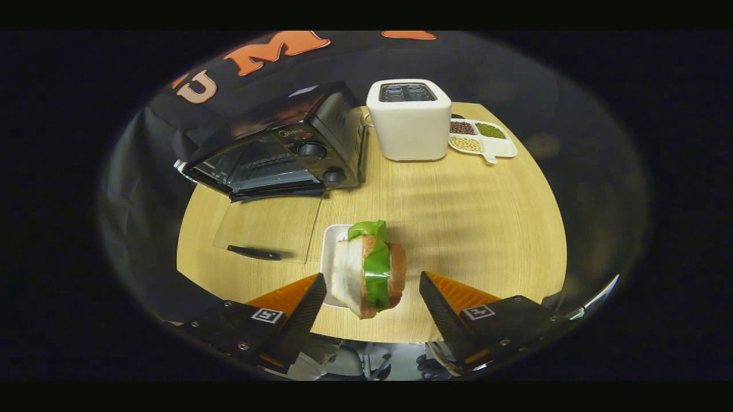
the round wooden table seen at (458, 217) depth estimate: 27.4 cm
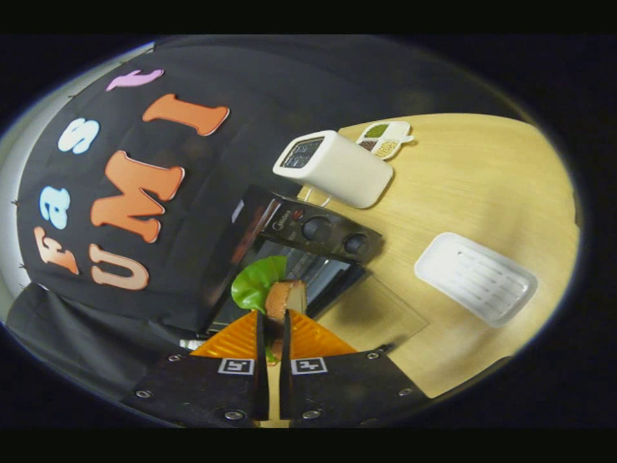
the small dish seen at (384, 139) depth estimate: 40.1 cm
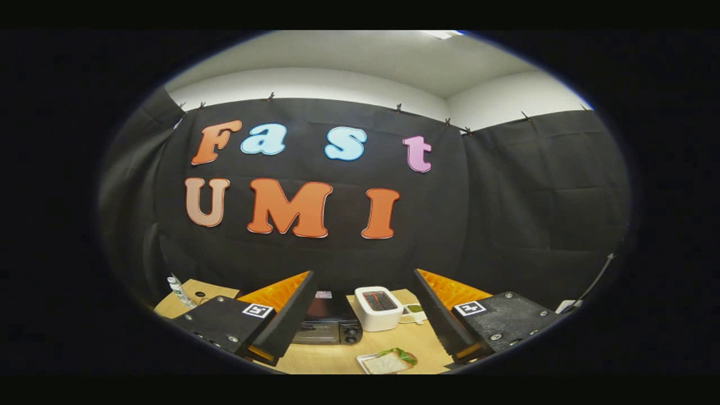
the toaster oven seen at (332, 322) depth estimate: 38.9 cm
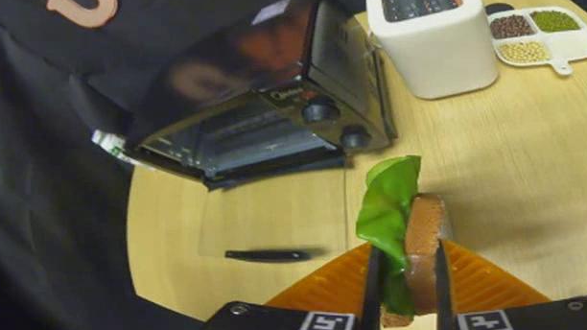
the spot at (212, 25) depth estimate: 69.0 cm
